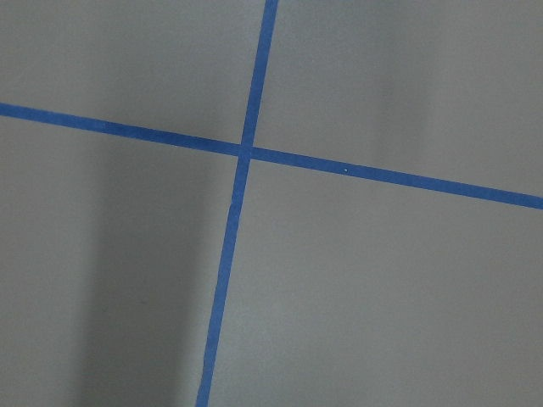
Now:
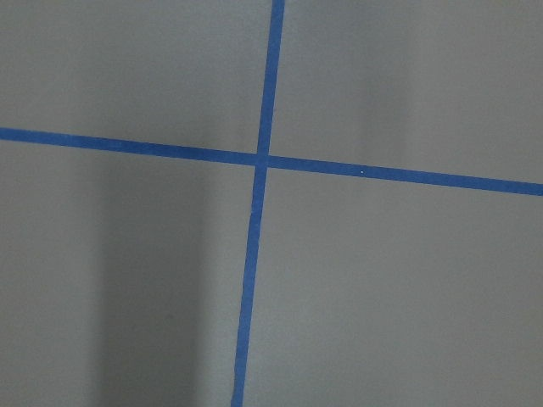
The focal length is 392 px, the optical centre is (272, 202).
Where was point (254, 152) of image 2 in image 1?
[238, 142]
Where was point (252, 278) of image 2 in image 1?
[227, 269]
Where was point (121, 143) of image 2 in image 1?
[105, 124]
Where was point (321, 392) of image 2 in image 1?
[289, 388]
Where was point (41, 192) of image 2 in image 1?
[22, 167]
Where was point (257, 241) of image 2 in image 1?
[235, 232]
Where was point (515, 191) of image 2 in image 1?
[499, 200]
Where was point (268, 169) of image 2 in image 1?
[251, 160]
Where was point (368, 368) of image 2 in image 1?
[338, 368]
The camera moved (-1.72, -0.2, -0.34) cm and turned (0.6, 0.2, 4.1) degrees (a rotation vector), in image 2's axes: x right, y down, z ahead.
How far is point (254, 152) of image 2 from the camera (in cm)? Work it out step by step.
In image 1: (238, 142)
Lens distortion: small
With the camera's turn undone = (238, 142) rotated by (-0.6, -0.2, -4.1) degrees = (233, 149)
Disparity in x = 233 − 254 = -21 px
Pixels from centre = 233 − 272 = -39 px
Depth = (focal length × move right − pixels from centre × move ahead) / disparity = (392 × (-1.72) − (-39) × (-0.34)) / (-21) = (-674.24 − 13.26) / (-21) = -687.5 / (-21) = 32.7 cm
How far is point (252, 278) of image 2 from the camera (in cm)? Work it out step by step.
In image 1: (227, 269)
Lens distortion: small
With the camera's turn undone = (227, 269) rotated by (-0.6, -0.2, -4.1) degrees = (231, 276)
Disparity in x = 231 − 252 = -21 px
Pixels from centre = 231 − 272 = -41 px
Depth = (focal length × move right − pixels from centre × move ahead) / disparity = (392 × (-1.72) − (-41) × (-0.34)) / (-21) = (-674.24 − 13.94) / (-21) = -688.18 / (-21) = 32.8 cm
